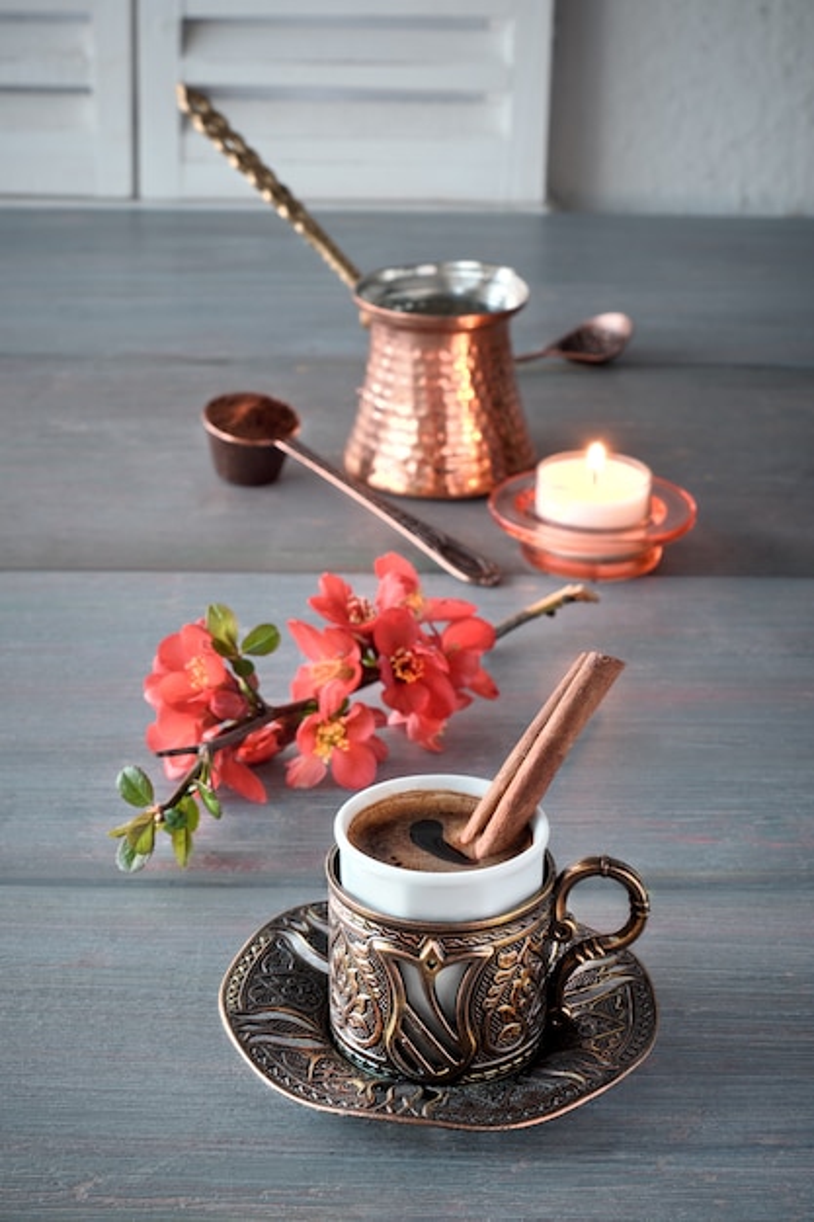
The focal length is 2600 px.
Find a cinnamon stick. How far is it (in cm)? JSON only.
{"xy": [537, 756], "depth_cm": 64.7}
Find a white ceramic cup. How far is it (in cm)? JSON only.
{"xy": [446, 883], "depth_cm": 62.8}
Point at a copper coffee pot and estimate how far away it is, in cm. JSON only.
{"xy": [416, 356], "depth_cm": 100.5}
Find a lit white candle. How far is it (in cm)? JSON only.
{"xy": [592, 490], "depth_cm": 95.1}
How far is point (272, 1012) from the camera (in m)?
0.660
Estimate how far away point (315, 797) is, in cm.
78.1
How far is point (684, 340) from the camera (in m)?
1.246
